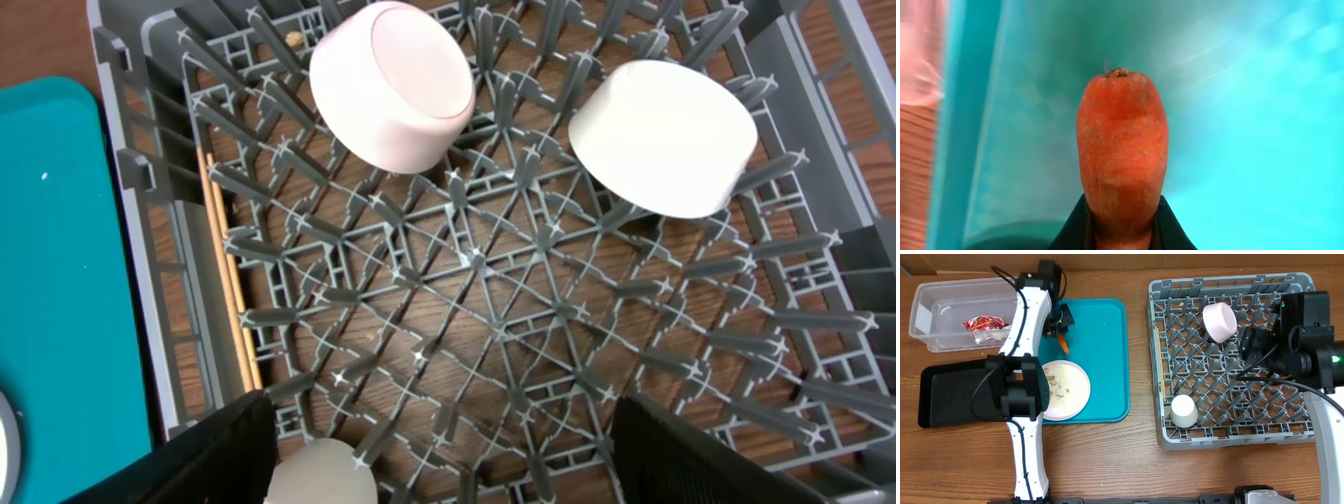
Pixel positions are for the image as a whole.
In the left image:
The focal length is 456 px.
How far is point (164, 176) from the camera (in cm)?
34.0
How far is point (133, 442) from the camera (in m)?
0.382
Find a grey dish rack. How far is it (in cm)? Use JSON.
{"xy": [462, 281], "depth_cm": 37.3}
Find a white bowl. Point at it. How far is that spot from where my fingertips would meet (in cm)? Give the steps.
Where the fingertips would meet: pixel (442, 417), depth: about 9.5 cm
White bowl: pixel (666, 137), depth: about 26.9 cm
Forward = object depth - fingertip depth = 26.9 - 9.5 = 17.4 cm
Right of the fingertips: about 13.2 cm
Down from the fingertips: about -10.2 cm
Total distance = sqrt(forward^2 + right^2 + down^2) = sqrt(17.4^2 + 13.2^2 + (-10.2)^2) = 24.1 cm
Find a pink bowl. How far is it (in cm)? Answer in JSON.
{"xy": [392, 84], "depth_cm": 27.7}
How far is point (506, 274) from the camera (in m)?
0.370
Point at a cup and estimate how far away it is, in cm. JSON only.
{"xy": [322, 474], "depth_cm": 28.7}
